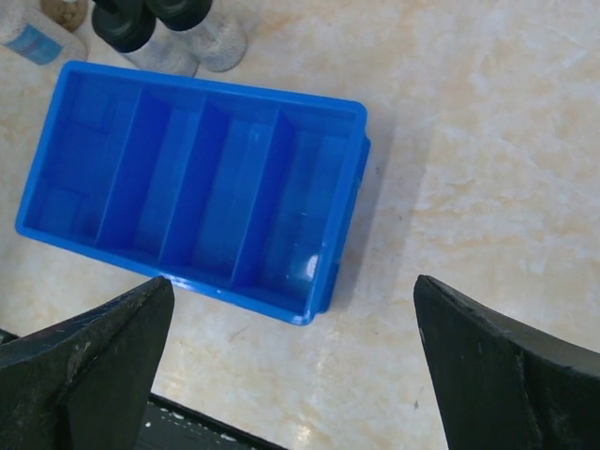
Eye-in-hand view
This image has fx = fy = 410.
From the lens, the black cap near [123, 19] is about 39.7 cm away.
The sideways correction needed to align the end effector with the black cap near [123, 19] is 17.4 cm left.
